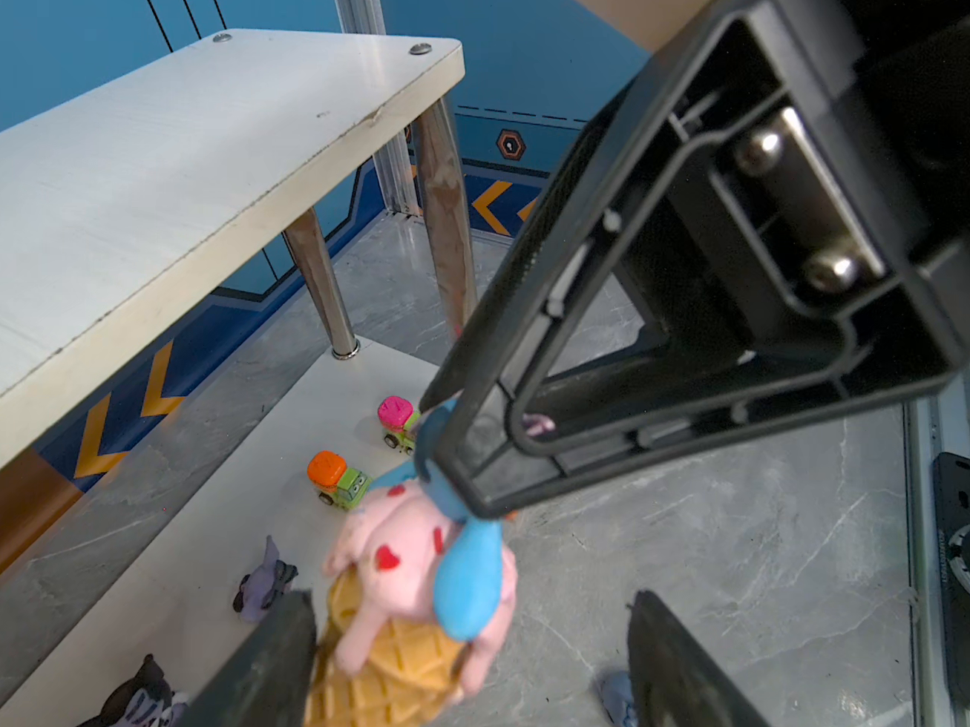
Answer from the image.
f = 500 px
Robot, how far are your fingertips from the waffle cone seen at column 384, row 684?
approx. 0.8 in

